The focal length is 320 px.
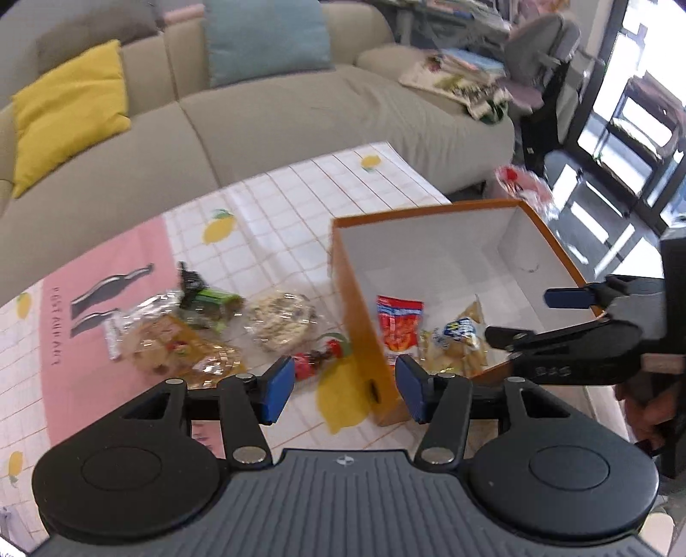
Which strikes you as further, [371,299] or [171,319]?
[371,299]

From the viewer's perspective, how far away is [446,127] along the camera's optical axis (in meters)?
0.820

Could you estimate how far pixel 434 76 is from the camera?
0.913 meters

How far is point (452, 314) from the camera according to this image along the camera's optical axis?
418mm

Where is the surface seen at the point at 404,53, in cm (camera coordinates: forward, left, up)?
(103.5, -24.2, 95.2)

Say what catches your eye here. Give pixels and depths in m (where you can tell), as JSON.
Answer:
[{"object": "yellow cushion", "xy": [64, 107]}, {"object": "grey sofa", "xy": [299, 112], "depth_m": 0.725}, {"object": "red snack packet", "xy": [398, 327], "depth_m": 0.384}, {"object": "orange-rimmed white box", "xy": [428, 210], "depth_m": 0.380}]

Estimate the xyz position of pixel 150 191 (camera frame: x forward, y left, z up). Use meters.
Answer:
(0.548, 0.398, 0.197)

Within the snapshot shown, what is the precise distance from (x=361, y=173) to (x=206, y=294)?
0.386 m

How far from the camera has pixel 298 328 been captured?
1.223 feet

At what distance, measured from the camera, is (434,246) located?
1.457 ft

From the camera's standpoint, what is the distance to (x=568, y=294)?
0.763ft

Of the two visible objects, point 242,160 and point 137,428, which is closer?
point 137,428

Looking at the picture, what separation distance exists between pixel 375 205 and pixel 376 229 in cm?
17.8

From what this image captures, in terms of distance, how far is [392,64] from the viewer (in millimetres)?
1022

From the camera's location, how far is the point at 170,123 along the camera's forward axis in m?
0.718

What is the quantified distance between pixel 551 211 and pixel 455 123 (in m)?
0.420

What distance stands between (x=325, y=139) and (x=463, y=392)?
0.688 metres
